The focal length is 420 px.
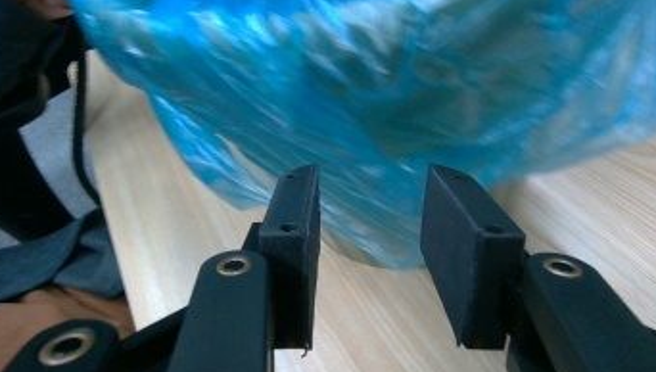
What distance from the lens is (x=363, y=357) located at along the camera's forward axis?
24.1 cm

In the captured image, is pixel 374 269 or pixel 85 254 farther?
pixel 85 254

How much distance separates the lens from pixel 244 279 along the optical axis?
0.219 ft

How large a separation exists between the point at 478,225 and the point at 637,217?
0.232 metres

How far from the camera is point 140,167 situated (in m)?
0.384

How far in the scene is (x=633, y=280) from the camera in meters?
0.227

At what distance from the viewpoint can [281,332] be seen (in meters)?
0.079

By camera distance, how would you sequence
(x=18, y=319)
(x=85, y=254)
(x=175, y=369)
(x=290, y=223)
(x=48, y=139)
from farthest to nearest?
(x=48, y=139) > (x=85, y=254) > (x=18, y=319) > (x=290, y=223) > (x=175, y=369)

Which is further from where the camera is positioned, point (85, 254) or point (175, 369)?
point (85, 254)

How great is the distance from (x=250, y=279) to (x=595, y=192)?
266mm

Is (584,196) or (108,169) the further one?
(108,169)

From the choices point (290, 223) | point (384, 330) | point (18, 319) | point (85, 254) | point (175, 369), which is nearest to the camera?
point (175, 369)

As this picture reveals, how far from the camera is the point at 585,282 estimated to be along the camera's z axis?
0.213ft

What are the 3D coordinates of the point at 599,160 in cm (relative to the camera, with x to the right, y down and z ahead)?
(17.9, -1.7, 27.2)

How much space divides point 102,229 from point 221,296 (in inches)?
15.62

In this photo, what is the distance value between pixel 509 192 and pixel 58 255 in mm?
399

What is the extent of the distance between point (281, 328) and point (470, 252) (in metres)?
0.038

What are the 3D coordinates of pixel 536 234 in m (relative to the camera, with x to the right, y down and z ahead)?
(0.128, 0.030, 0.255)

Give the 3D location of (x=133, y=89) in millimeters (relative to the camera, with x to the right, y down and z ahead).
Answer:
(-217, -108, 465)

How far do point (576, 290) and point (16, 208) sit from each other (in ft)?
1.811

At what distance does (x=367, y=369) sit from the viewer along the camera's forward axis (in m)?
0.237

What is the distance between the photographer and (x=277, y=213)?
8.2 centimetres

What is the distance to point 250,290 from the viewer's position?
0.064 m
